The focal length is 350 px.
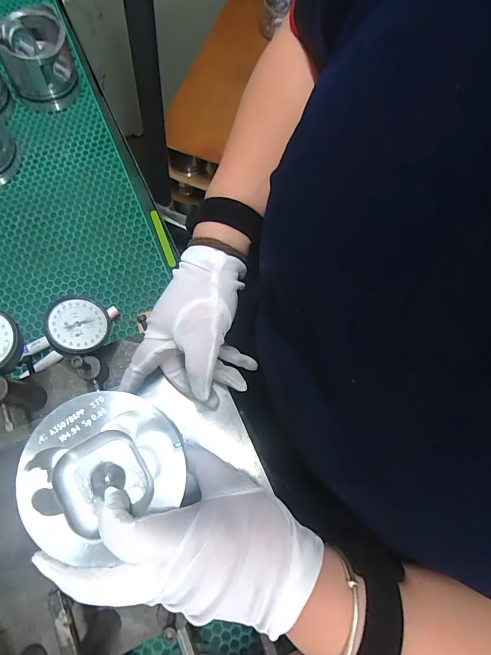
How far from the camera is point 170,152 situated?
991 millimetres

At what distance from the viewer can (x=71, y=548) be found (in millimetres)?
198

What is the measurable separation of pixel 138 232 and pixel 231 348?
0.297 m

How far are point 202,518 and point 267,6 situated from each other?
4.881 ft

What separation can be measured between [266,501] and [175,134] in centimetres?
98.1

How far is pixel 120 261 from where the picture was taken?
19.72 inches

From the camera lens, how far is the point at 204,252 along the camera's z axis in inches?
10.81

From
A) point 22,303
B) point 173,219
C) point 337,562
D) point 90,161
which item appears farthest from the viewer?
point 173,219

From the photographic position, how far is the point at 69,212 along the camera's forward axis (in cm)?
51.2

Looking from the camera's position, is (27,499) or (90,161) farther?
(90,161)

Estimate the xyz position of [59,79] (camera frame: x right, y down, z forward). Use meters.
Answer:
(-0.297, -0.392, 0.546)

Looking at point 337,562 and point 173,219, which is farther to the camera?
point 173,219

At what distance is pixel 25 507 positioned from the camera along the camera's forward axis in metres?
0.200

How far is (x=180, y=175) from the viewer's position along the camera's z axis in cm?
106.8

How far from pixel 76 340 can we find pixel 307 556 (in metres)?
0.238

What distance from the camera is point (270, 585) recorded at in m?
0.208

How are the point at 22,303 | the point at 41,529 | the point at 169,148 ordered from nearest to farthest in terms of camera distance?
the point at 41,529 < the point at 22,303 < the point at 169,148

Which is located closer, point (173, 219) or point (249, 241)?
point (249, 241)

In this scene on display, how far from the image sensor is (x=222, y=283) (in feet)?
0.882

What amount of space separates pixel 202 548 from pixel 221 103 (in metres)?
1.202

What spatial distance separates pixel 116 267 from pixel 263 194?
11.54 inches

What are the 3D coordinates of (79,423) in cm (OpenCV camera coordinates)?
(-10.9, 6.2, 21.7)

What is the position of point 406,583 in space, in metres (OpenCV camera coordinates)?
(0.099, 0.161, 0.228)
